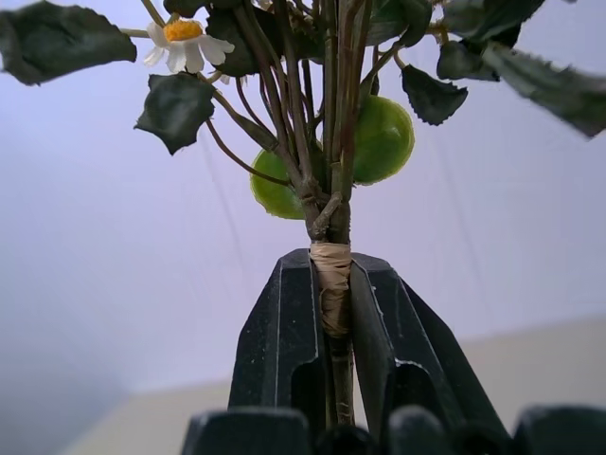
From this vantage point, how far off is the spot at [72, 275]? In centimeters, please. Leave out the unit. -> 83.5
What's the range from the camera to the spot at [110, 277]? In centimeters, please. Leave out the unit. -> 80.8
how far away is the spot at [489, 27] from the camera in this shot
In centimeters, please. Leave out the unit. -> 9.9
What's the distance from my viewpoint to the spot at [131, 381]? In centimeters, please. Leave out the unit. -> 83.3
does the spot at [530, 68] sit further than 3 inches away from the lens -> yes
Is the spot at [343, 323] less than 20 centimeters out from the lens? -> yes
